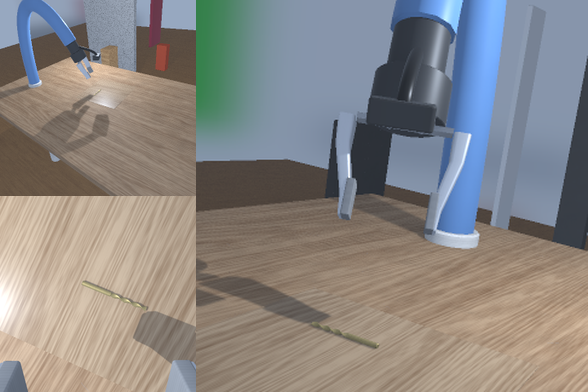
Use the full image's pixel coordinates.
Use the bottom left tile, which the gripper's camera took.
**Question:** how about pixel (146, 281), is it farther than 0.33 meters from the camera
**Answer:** No.

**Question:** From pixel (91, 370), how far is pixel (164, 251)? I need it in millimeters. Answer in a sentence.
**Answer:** As the crow flies, pixel (91, 370) to pixel (164, 251) is 150 millimeters.

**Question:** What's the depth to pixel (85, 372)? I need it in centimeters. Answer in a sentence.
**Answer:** Pixel (85, 372) lies at roughly 20.4 centimeters from the camera.

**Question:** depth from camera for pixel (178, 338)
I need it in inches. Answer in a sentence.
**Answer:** The distance between the lens and pixel (178, 338) is 8.1 inches.

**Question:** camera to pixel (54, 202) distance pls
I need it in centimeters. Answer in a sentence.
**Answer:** Along the camera's viewing axis, pixel (54, 202) is 19.5 centimeters out.

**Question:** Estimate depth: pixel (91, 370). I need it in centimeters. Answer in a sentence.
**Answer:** From the lens, pixel (91, 370) is about 20.4 centimeters away.

